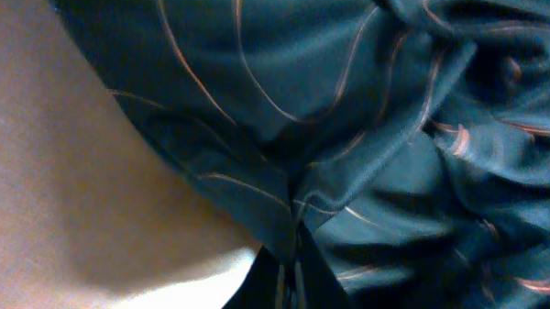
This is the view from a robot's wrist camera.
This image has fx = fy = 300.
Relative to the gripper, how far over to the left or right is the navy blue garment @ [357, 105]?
2.3 cm right

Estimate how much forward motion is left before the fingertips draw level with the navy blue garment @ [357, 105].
2.3 cm

